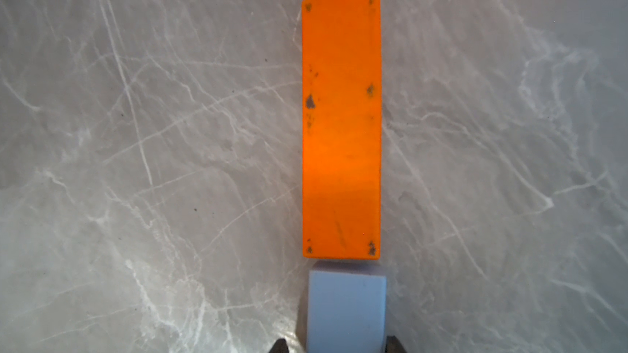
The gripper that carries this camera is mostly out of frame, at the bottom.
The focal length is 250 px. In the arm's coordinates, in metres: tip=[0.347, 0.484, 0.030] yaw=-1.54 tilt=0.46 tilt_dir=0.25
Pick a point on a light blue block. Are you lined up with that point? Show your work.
Light blue block: at (346, 302)
Going straight down, the gripper lands at: (339, 352)
Error right in the picture ≈ 0.003 m
Error up in the picture ≈ 0.021 m
Picture right, in the arm's axes = (cos(yaw), sin(yaw)) = (cos(-1.54), sin(-1.54)) = (0.031, -1.000)
Picture up, in the arm's axes = (-sin(yaw), cos(yaw)) = (1.000, 0.031)
Move = error right × picture right + error up × picture up = 0.003 × (0.031, -1.000) + 0.021 × (1.000, 0.031) = (0.021, -0.002) m
Target = tip + move = (0.347, 0.484) + (0.021, -0.002) = (0.368, 0.482) m
Distance to move = √(0.021² + (-0.002)²) = 0.021 m
Lined up (within 0.02 m)? 0.021 ≥ 0.02, so no
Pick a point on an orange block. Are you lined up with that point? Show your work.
Orange block: at (341, 132)
Going straight down, the gripper lands at: (339, 352)
Error right in the picture ≈ 0.000 m
Error up in the picture ≈ 0.078 m
Picture right, in the arm's axes = (cos(yaw), sin(yaw)) = (cos(-1.54), sin(-1.54)) = (0.031, -1.000)
Picture up, in the arm's axes = (-sin(yaw), cos(yaw)) = (1.000, 0.031)
Move = error right × picture right + error up × picture up = 0.000 × (0.031, -1.000) + 0.078 × (1.000, 0.031) = (0.078, 0.002) m
Target = tip + move = (0.347, 0.484) + (0.078, 0.002) = (0.425, 0.486) m
Distance to move = √(0.078² + 0.002²) = 0.078 m
Lined up (within 0.02 m)? 0.078 ≥ 0.02, so no
